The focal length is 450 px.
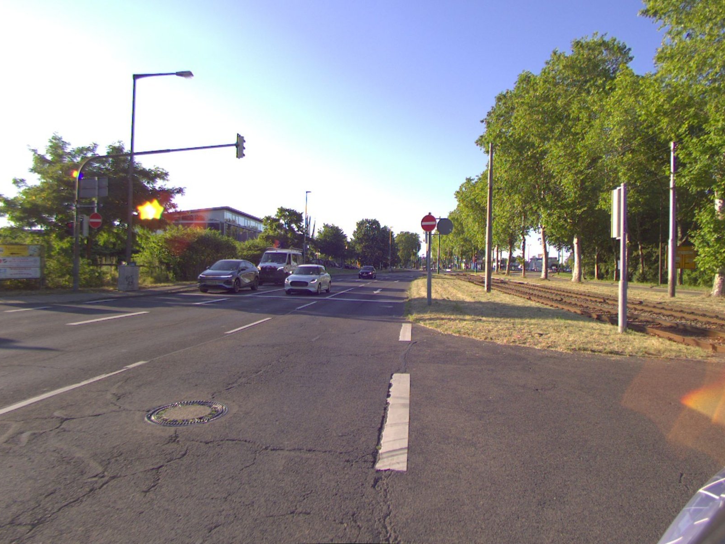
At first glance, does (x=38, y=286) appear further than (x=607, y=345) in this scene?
Yes

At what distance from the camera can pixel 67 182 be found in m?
21.8

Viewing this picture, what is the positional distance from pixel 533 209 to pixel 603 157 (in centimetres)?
2154

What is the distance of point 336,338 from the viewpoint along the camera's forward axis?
29.3 ft

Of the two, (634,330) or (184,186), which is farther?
(184,186)

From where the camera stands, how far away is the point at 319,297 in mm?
19826

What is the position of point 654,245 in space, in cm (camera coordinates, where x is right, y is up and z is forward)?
(4273, 381, 6689)

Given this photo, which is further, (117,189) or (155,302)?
(117,189)

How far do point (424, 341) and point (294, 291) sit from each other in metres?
15.2

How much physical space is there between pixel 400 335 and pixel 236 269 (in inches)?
587

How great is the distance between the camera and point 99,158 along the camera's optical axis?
2113cm

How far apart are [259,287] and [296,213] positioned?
3219 centimetres

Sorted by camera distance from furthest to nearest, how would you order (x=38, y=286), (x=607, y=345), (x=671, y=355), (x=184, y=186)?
1. (x=184, y=186)
2. (x=38, y=286)
3. (x=607, y=345)
4. (x=671, y=355)

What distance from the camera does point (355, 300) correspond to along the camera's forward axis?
19.0 metres

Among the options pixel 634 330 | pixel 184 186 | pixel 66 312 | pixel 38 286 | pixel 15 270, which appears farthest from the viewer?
pixel 184 186

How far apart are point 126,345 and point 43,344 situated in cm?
146

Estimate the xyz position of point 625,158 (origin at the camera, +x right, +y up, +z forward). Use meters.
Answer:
(17.90, 7.42, 30.93)

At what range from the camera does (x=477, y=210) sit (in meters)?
77.6

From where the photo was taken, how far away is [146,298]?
17.1m

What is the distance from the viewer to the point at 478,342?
8.78 meters

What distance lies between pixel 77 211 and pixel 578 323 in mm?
20413

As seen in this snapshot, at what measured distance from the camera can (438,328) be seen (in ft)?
35.5

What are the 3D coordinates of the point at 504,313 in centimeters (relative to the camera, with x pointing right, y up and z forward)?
(414, -116, 1322)
